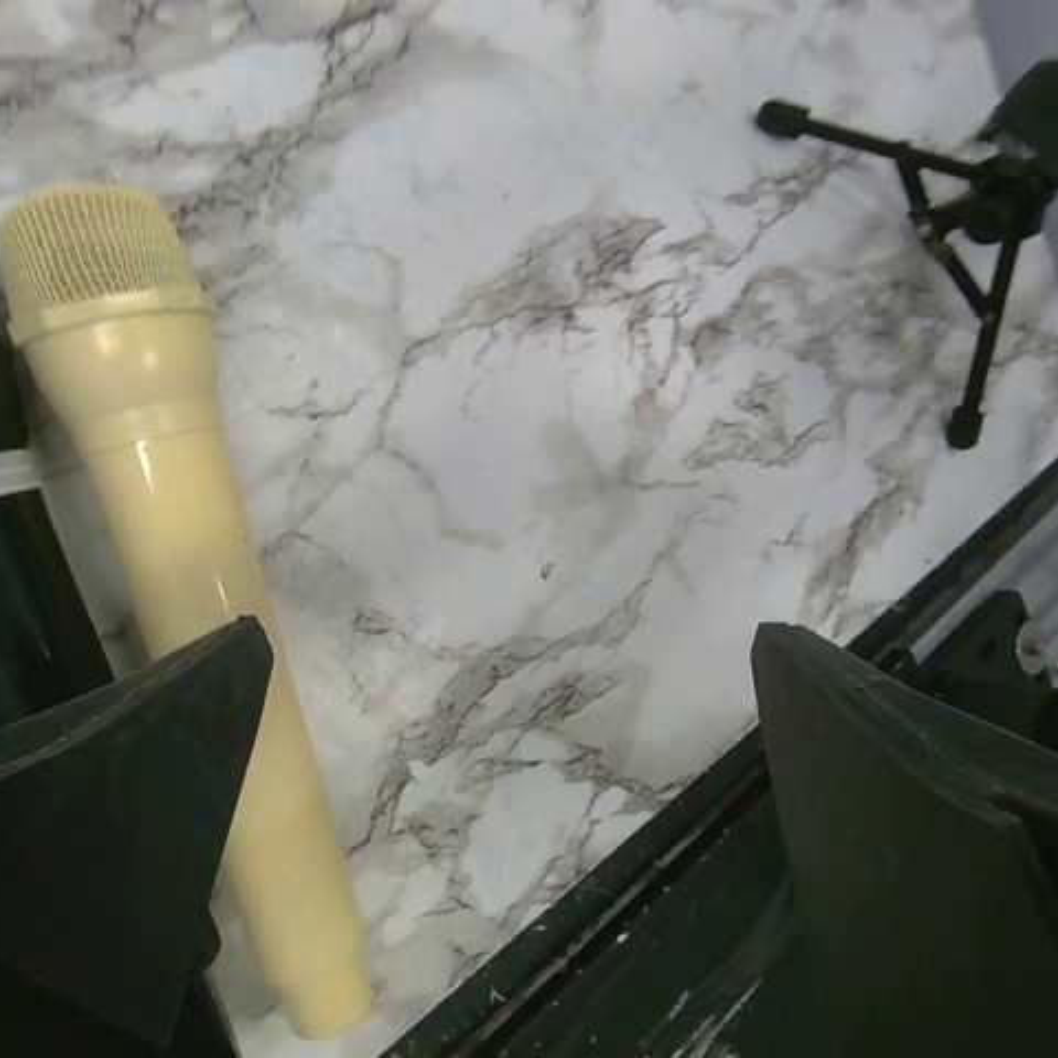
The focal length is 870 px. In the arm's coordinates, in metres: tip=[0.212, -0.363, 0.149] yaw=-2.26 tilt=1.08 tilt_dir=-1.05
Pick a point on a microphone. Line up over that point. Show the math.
Microphone: at (109, 303)
Spot straight below the gripper: (290, 637)
Gap right in the image: about -0.058 m
Gap up in the image: about 0.079 m
Image right, in the arm's axes = (cos(yaw), sin(yaw)) = (cos(-2.26), sin(-2.26)) = (-0.636, -0.772)
Image up, in the arm's axes = (-sin(yaw), cos(yaw)) = (0.772, -0.636)
Move = gap right * image right + gap up * image up = -0.058 * (-0.636, -0.772) + 0.079 * (0.772, -0.636) = (0.098, -0.005) m
Goal = tip + move = (0.212, -0.363) + (0.098, -0.005) = (0.310, -0.368) m
Length of the move = sqrt(0.098^2 + (-0.005)^2) = 0.098 m
Lined up before moving (within 0.02 m)? 0.098 >= 0.02, so no
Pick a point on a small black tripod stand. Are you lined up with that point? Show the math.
Small black tripod stand: at (999, 210)
Spot straight below the gripper: (290, 637)
Gap right in the image: about 0.293 m
Gap up in the image: about 0.186 m
Image right, in the arm's axes = (cos(yaw), sin(yaw)) = (cos(-2.26), sin(-2.26)) = (-0.636, -0.772)
Image up, in the arm's axes = (-sin(yaw), cos(yaw)) = (0.772, -0.636)
Move = gap right * image right + gap up * image up = 0.293 * (-0.636, -0.772) + 0.186 * (0.772, -0.636) = (-0.043, -0.344) m
Goal = tip + move = (0.212, -0.363) + (-0.043, -0.344) = (0.169, -0.707) m
Length of the move = sqrt((-0.043)^2 + (-0.344)^2) = 0.347 m
Lined up (within 0.02 m)? 0.347 >= 0.02, so no
